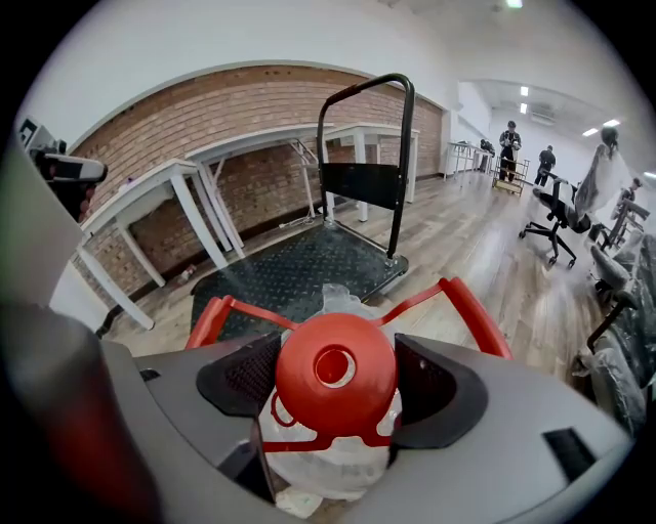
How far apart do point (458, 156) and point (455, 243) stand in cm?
286.3

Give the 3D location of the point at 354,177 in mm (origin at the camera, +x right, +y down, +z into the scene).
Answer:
(71, -324, 554)

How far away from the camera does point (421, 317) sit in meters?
0.573

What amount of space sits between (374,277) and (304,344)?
51.3 cm

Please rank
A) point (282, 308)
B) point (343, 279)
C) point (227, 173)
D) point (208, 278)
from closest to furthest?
point (282, 308) < point (343, 279) < point (208, 278) < point (227, 173)

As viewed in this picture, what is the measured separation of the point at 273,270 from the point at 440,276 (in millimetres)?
836

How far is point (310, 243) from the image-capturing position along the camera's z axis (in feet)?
2.610

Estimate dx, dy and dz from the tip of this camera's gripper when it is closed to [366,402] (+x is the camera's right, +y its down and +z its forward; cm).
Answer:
(2.2, 1.4, -4.9)

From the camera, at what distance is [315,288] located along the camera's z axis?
0.557m

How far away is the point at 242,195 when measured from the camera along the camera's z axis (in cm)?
112.5

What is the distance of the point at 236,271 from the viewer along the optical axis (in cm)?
68.7

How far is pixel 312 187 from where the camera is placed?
1450 mm

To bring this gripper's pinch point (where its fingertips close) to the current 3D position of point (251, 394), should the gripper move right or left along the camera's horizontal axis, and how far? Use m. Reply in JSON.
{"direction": "left", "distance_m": 0.032}

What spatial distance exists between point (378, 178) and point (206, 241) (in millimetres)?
852

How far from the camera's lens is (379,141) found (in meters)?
1.285

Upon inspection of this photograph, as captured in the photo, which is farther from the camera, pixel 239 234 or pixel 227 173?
pixel 239 234

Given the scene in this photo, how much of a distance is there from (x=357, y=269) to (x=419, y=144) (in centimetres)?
271.2

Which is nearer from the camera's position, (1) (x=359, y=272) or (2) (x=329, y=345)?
(2) (x=329, y=345)

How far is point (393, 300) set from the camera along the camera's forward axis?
2.194ft

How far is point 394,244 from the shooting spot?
1.753 ft

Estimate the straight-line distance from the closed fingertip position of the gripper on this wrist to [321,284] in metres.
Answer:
0.465

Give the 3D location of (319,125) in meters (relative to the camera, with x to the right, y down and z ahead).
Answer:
(-0.079, -0.650, 0.597)

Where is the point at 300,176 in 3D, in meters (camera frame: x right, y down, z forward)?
(-0.329, -0.800, 1.335)

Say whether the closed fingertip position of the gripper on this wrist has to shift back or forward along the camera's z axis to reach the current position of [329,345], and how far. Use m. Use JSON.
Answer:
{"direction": "back", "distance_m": 0.030}

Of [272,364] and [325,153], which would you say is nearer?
[272,364]

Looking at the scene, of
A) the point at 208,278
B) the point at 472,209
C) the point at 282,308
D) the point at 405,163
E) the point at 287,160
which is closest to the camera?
the point at 405,163

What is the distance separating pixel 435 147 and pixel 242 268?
11.785 feet
